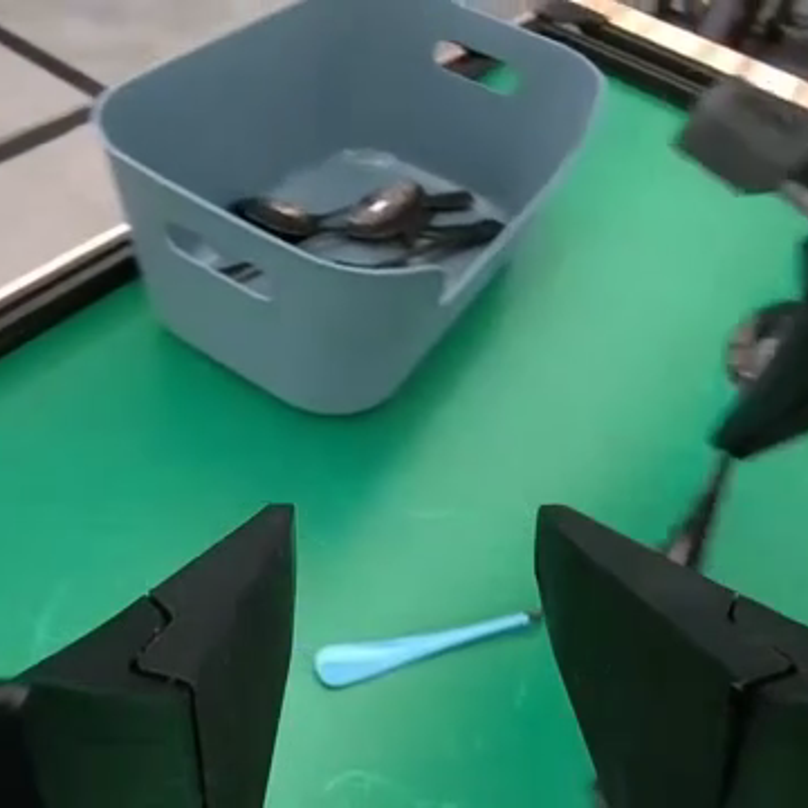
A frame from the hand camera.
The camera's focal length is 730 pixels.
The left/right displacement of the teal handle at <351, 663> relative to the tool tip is 0.01 m to the left.
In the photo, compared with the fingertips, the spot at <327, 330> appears higher.
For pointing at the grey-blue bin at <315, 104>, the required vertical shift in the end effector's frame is up.
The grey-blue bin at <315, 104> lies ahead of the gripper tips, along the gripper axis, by 0.43 m.
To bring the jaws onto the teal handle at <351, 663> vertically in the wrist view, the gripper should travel 0.14 m down.
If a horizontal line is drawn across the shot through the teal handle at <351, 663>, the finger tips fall above it.
